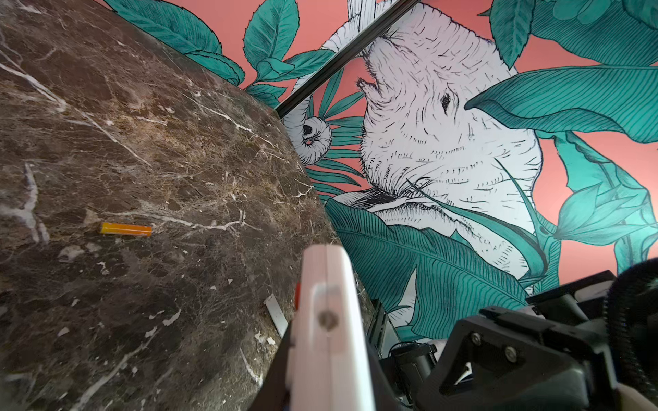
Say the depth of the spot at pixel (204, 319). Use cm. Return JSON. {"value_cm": 26.6}
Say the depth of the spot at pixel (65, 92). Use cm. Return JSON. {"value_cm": 25.6}
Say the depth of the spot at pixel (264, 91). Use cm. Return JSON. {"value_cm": 77.4}
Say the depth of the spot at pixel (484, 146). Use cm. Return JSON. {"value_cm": 65.8}
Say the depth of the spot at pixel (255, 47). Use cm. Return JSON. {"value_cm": 62.1}
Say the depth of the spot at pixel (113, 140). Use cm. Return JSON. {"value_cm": 27.7}
